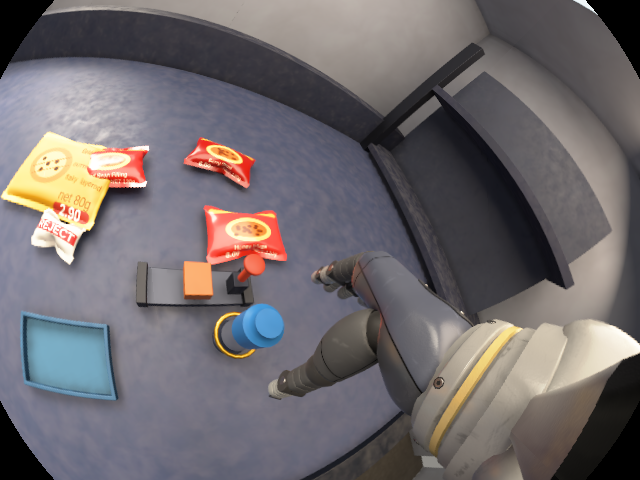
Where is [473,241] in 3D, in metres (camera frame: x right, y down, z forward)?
(0.912, 0.009, 1.058)

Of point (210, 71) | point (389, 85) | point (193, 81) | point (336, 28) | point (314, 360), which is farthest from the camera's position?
point (389, 85)

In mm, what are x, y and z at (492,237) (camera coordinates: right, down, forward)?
(993, -14, 965)

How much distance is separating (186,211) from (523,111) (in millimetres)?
1773

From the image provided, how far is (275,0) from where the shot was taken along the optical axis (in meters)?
0.749

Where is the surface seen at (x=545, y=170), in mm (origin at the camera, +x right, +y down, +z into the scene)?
(1269, -391, 686)

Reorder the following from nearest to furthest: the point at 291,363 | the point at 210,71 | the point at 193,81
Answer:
the point at 291,363 < the point at 193,81 < the point at 210,71

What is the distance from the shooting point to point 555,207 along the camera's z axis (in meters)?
0.651

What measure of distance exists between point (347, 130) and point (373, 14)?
1.029m

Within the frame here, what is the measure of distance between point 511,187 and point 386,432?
123.0cm

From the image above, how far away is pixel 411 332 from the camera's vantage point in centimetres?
7.0

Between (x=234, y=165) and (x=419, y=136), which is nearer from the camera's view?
(x=234, y=165)

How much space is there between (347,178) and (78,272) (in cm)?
103.8

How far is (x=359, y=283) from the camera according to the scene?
12.1 centimetres

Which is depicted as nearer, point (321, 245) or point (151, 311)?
point (151, 311)

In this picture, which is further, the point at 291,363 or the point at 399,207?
the point at 399,207

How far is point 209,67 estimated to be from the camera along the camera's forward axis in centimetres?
69.7

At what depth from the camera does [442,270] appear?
40.64 inches

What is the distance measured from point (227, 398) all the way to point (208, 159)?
0.551m

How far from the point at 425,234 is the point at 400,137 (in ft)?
2.719

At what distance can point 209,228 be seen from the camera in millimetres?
417

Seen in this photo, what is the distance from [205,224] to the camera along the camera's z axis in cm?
44.8

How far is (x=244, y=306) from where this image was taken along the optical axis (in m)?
0.413
